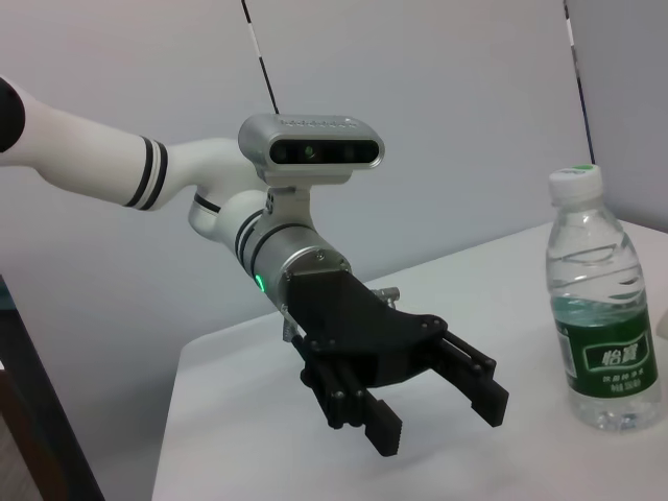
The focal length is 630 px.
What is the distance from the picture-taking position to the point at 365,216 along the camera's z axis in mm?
874

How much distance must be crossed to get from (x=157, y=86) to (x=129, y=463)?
0.513 meters

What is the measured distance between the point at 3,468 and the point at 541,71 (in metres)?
1.597

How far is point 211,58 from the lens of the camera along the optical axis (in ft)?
2.550

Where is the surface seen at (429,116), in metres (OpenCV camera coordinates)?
(0.118, -0.181, 0.846)

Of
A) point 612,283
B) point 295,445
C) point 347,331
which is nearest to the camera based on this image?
point 347,331

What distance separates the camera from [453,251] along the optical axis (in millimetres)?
913

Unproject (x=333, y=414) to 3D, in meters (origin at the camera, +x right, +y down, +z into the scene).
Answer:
(-0.004, 0.080, 0.309)

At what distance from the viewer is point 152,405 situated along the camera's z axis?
877mm

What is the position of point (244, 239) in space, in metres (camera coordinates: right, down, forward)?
(-0.066, -0.008, 0.433)

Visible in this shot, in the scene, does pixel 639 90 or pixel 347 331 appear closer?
pixel 347 331

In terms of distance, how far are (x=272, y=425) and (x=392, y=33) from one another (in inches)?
20.11

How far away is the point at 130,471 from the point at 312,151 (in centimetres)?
68.6

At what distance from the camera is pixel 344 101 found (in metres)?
0.822

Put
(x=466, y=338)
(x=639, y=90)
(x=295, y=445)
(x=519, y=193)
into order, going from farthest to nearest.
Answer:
(x=519, y=193)
(x=639, y=90)
(x=466, y=338)
(x=295, y=445)

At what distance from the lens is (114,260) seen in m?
0.816

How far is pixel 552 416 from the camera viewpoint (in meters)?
0.471

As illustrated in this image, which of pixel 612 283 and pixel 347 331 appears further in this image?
pixel 612 283

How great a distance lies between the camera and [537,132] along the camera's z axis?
877 millimetres

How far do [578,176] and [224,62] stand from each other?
1.702 feet

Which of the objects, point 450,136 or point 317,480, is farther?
point 450,136

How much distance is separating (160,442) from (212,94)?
0.480 metres

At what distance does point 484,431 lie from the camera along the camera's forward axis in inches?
18.77
